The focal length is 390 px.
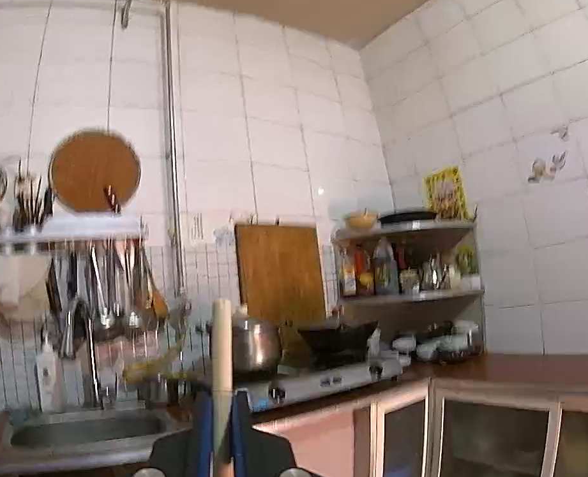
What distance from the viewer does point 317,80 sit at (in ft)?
7.349

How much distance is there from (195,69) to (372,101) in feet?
3.972

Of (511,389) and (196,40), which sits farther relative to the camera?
(196,40)

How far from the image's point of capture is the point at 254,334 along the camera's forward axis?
1.207 metres

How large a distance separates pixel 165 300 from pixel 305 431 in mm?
708

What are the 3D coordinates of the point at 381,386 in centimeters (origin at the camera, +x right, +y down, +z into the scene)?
(32.5, 50.8, 130.2)

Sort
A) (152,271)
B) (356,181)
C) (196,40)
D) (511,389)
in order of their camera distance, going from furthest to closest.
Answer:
1. (356,181)
2. (196,40)
3. (152,271)
4. (511,389)

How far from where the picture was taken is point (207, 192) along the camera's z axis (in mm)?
1670

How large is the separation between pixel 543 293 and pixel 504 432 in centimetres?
71.6

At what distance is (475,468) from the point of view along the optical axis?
3.913ft

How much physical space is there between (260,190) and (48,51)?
47.37 inches

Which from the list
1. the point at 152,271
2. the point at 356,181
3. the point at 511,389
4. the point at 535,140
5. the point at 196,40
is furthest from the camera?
the point at 356,181

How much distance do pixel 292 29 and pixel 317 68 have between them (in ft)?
1.028

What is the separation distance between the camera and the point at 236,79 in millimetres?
1901

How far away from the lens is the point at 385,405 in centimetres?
124.5

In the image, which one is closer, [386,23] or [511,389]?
[511,389]

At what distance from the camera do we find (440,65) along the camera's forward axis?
2.015 m

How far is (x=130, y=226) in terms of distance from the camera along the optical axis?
1.398m

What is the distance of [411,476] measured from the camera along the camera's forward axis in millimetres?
1285

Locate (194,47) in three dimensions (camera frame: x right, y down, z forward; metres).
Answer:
(-0.457, -0.997, 1.805)

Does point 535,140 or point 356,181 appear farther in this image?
point 356,181

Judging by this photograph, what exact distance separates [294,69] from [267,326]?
5.124 ft

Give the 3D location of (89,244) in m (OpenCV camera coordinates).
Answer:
(-0.734, 0.005, 1.287)
